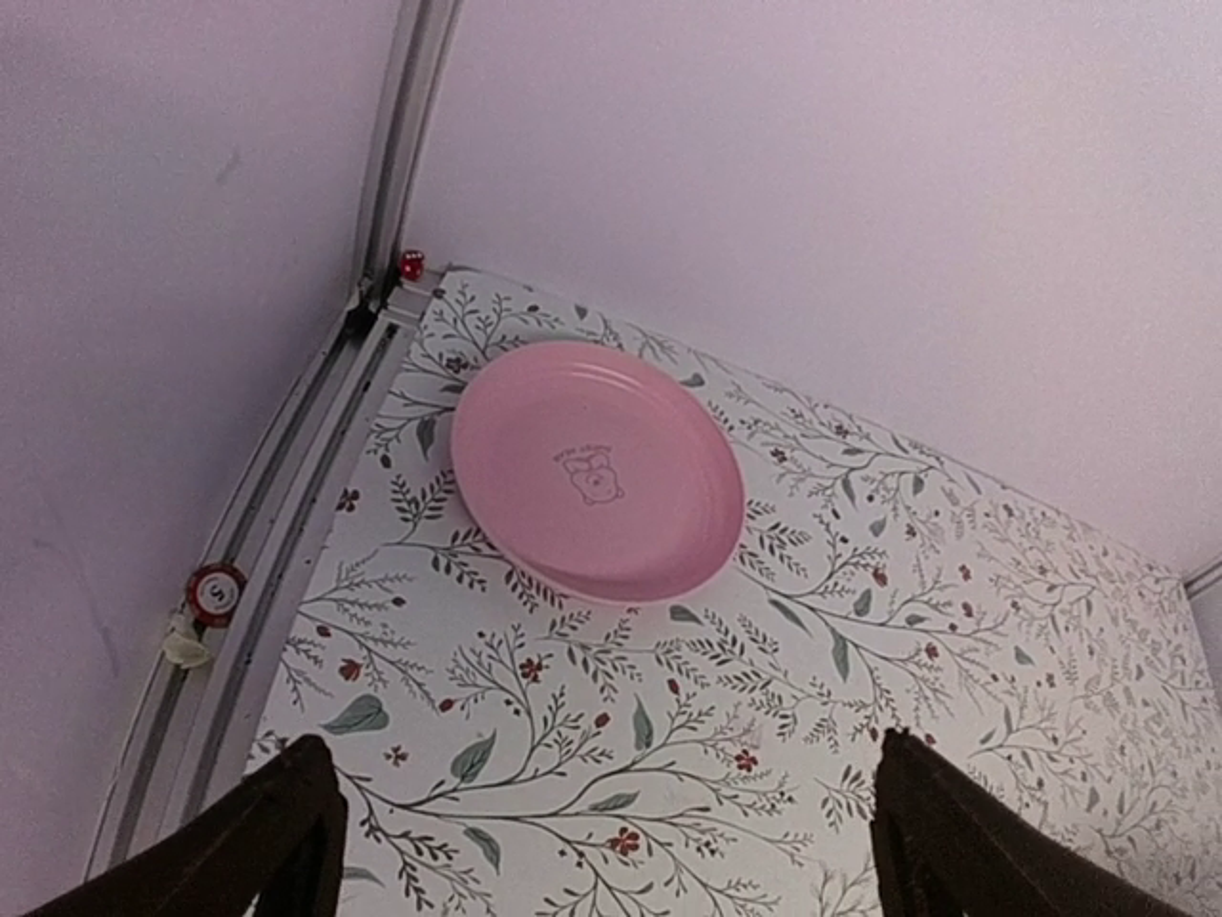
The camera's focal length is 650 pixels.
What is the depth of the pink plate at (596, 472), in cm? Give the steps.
Physical size ~ 19.4 cm
Edge pixels: (465, 391), (730, 554)
Size in pixels = sqrt((730 - 465)**2 + (554 - 391)**2) = 311 px
Distance from the camera = focal length * physical size / size in pixels = 650 * 19.4 / 311 = 40.5 cm
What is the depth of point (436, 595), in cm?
34.1
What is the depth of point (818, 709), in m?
0.384
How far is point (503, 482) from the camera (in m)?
0.390
